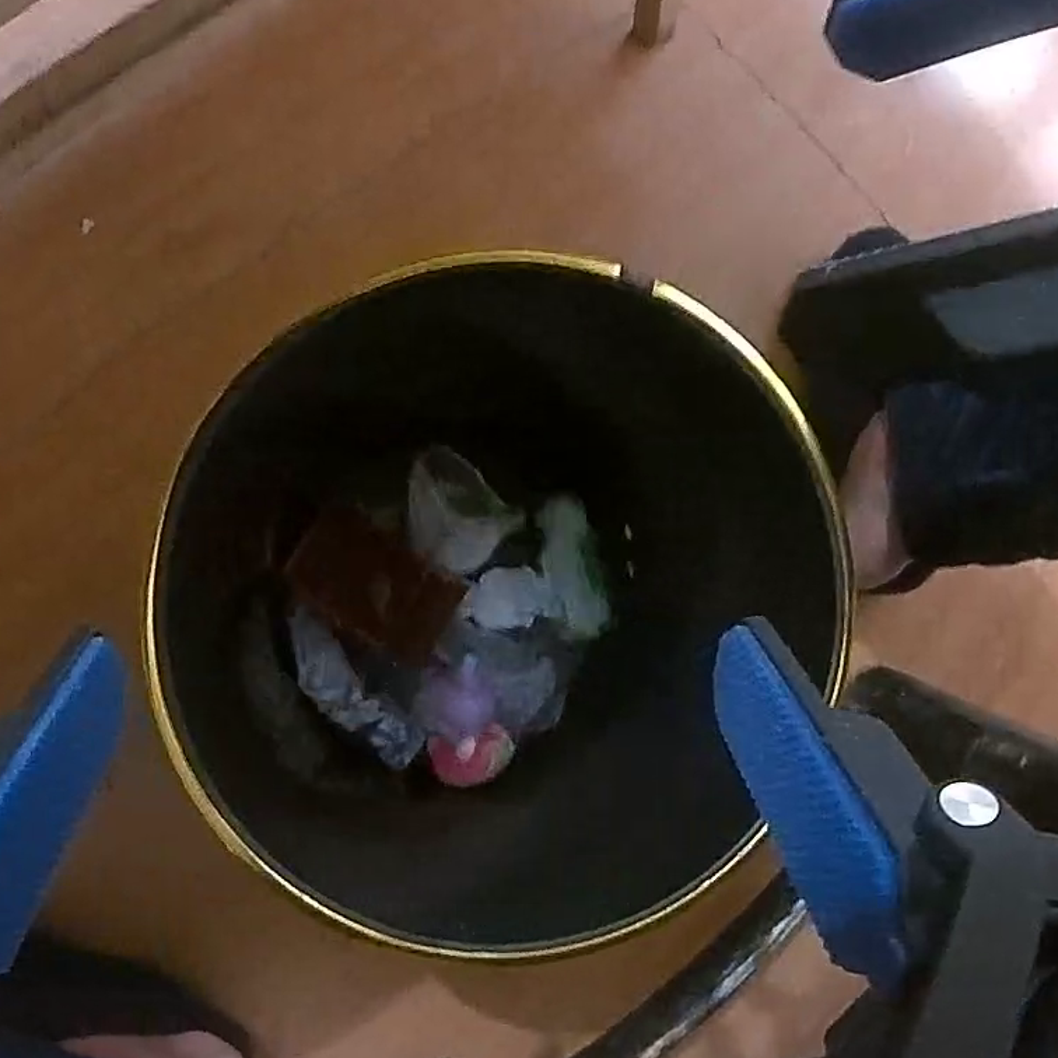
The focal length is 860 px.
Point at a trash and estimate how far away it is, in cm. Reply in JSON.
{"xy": [451, 602], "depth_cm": 46.4}
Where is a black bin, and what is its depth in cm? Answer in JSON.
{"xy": [687, 395], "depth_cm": 34.2}
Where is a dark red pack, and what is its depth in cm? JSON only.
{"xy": [371, 581], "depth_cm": 46.8}
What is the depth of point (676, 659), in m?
0.41
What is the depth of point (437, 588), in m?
0.47
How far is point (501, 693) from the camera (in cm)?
46.2
